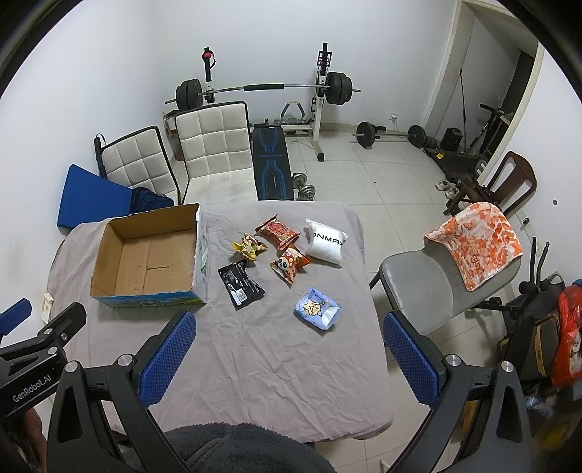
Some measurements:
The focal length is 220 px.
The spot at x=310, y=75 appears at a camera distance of 172.3 cm.
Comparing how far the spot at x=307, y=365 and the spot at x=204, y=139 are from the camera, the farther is the spot at x=204, y=139.
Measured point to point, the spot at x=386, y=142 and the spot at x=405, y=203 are 108.8 cm apart.
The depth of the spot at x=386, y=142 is 238.4 cm.
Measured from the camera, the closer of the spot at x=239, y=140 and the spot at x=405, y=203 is the spot at x=239, y=140.
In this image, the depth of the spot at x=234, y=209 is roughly 72.5 cm.
